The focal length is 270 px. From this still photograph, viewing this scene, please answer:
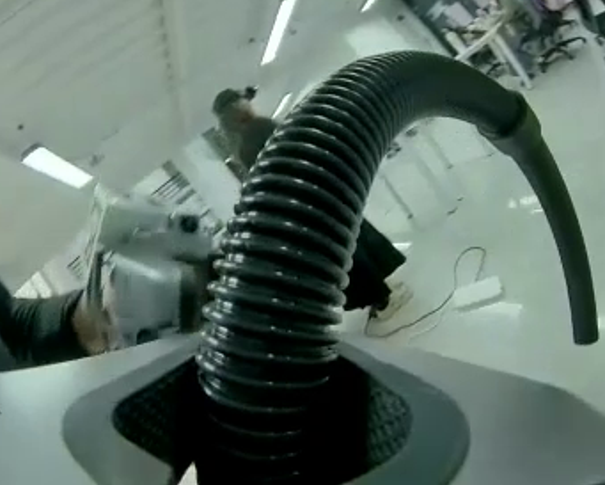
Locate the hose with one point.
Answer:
[290,230]

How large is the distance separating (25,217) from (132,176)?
5.816 feet

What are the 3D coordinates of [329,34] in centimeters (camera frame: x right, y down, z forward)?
(63.9, -405.5, 438.9)

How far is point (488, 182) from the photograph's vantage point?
1.827 m

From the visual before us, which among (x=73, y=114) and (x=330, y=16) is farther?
(x=330, y=16)

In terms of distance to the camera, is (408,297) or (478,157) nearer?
(408,297)

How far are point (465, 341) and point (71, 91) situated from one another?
3341 mm

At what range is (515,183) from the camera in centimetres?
155.6

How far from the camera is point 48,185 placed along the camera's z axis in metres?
2.336

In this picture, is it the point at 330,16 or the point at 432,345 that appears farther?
the point at 330,16

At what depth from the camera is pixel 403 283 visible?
1.740 metres

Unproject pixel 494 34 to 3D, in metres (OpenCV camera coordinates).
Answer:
(2.120, -2.068, 2.057)

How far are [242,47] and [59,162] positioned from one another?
2918mm

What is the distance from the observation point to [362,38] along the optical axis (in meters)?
4.398

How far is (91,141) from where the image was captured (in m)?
2.461

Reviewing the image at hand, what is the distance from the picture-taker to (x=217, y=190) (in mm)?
4387

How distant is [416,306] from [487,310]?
0.425 meters

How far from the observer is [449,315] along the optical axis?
125.8 centimetres
